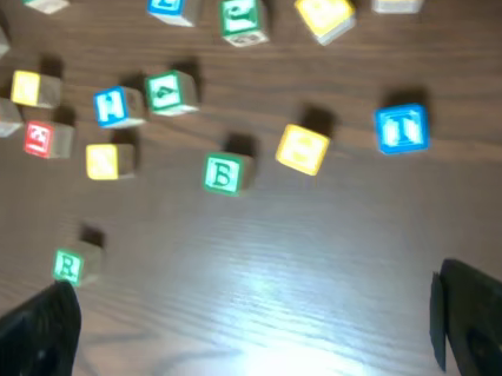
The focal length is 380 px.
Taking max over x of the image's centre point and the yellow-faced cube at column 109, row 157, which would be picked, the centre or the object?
the centre

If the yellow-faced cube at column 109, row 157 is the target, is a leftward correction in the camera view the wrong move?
no

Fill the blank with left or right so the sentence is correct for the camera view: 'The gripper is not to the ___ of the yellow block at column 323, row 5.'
right

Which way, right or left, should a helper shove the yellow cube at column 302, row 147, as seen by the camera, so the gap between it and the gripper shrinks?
left

